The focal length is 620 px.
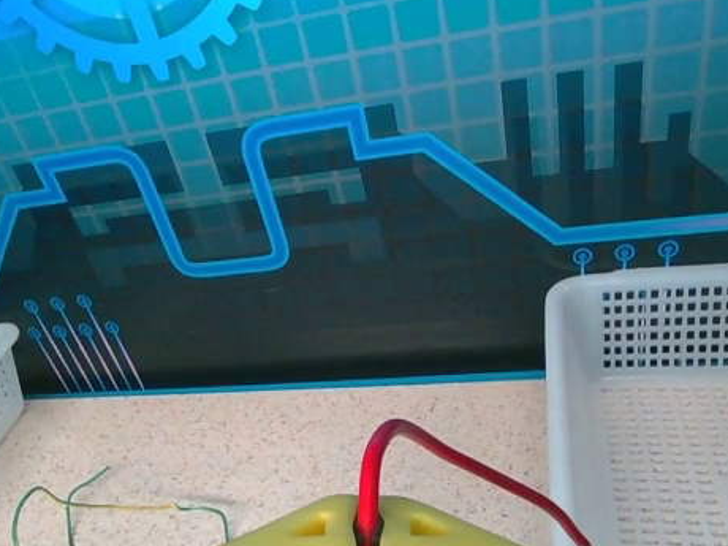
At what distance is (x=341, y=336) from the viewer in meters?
0.67

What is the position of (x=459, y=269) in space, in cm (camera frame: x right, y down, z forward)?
(9.2, -0.3, 60.0)

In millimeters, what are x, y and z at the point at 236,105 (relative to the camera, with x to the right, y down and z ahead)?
(-111, -146, 545)

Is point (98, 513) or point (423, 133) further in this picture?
point (98, 513)

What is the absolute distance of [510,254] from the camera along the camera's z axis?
58.1 centimetres

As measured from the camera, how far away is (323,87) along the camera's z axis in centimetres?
52.4

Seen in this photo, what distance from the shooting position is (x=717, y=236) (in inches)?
21.18

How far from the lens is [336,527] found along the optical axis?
0.08 meters

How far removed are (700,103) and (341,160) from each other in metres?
0.29

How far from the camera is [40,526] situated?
59.3cm

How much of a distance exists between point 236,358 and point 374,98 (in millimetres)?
346

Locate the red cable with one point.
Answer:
(367,485)

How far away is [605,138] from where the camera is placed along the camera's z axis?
1.669ft

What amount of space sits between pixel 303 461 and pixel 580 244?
0.33 m

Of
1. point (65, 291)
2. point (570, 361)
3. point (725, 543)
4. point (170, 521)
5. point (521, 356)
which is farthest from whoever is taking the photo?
point (65, 291)

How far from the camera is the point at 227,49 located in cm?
52.0

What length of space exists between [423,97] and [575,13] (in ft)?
0.42

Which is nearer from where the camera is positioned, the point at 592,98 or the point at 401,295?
the point at 592,98
